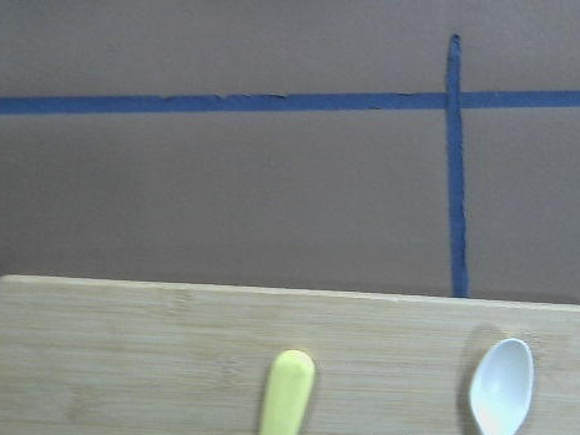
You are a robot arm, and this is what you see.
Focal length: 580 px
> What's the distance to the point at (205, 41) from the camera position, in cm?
33.0 centimetres
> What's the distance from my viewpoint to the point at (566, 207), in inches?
13.2 inches
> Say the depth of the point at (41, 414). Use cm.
30.2 centimetres
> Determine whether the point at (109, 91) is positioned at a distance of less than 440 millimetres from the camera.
yes
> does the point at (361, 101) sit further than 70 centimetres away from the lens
no
